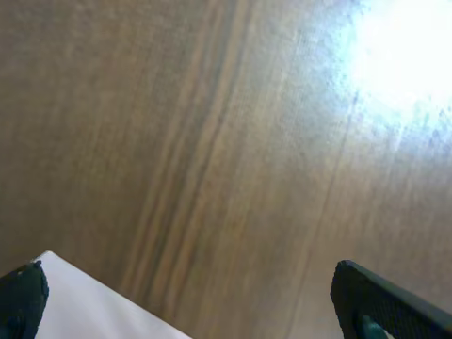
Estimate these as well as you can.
(1) Is the tool tip left of the bright glare @ [421, 55]? Answer yes or no.
Solution: Yes
(2) What's the depth of the bright glare @ [421, 55] in this frame? [cm]
Solution: 17.5
